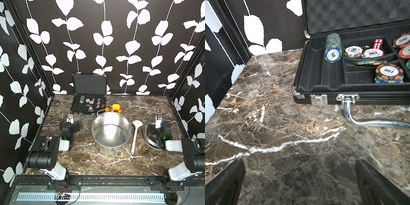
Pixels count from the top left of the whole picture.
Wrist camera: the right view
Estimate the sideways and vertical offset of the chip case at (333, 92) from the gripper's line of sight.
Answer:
5.6 centimeters right, 1.3 centimeters up.
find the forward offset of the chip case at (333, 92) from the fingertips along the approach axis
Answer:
11.1 centimeters.
